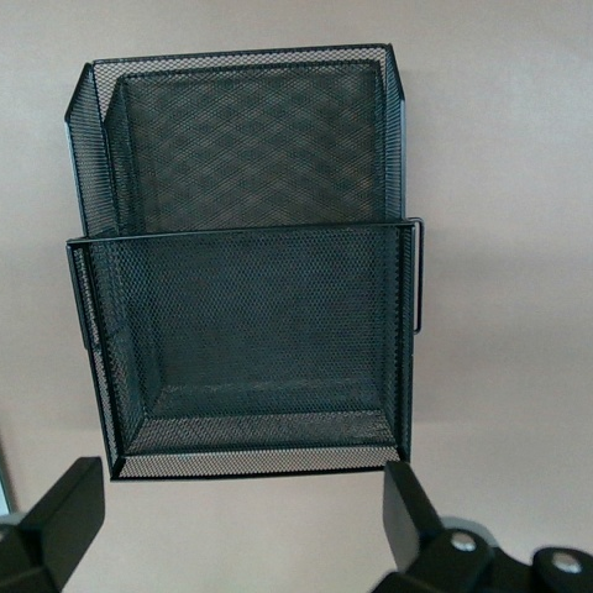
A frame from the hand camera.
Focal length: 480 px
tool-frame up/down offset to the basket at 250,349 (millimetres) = down: 35
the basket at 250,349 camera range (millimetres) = 515
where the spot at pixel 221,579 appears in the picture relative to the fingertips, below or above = below
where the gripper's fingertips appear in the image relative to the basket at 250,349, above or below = below
